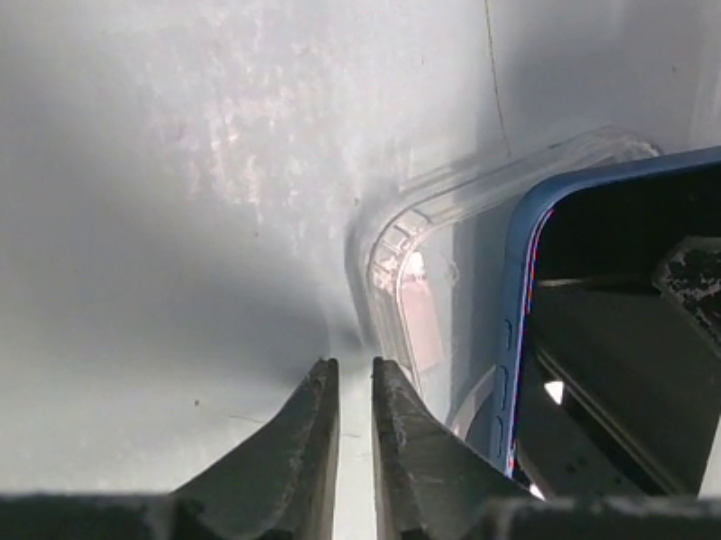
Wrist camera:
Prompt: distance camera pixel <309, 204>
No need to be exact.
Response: 13 cm

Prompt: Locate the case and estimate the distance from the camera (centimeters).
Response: <413, 261>, 14 cm

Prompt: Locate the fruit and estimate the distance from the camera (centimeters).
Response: I'd need a view that shows the fruit, and this one doesn't.

